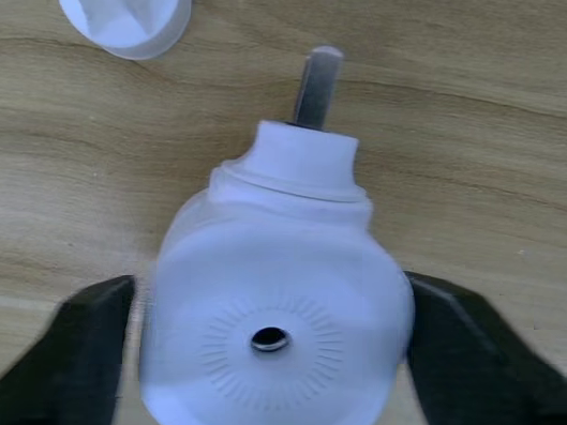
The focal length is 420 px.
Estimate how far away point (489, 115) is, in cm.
10.6
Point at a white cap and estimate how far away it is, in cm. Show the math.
Pixel: (135, 24)
Endpoints: (72, 23), (187, 23)
Size in the image = 187 - 72 = 115 px
Physical size ≈ 2.5 cm
Distance from the camera = focal length × physical size / size in the image = 420 × 2.5 / 115 = 9.1 cm
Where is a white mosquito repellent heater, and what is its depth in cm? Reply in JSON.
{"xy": [275, 335], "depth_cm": 8.8}
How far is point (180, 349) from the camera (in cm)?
8.6
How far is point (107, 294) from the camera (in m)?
0.085
